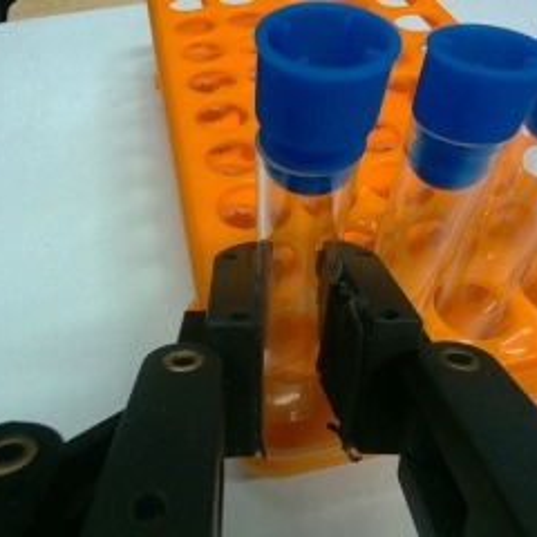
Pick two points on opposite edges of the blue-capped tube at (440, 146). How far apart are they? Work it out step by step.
Physical size ≈ 3.9 cm
Opposite edges: (383, 258), (501, 30)
Apparent size = sqrt((501 - 383)^2 + (258 - 30)^2) = 257 px
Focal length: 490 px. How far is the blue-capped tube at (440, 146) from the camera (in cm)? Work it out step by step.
Depth = focal length * physical size / apparent size = 490 * 3.9 / 257 = 7.4 cm
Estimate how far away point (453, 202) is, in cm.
6.8
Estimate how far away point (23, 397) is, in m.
0.16
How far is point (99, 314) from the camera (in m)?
0.18
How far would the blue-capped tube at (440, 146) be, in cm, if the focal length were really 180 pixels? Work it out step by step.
Depth = focal length * physical size / apparent size = 180 * 3.9 / 257 = 2.7 cm
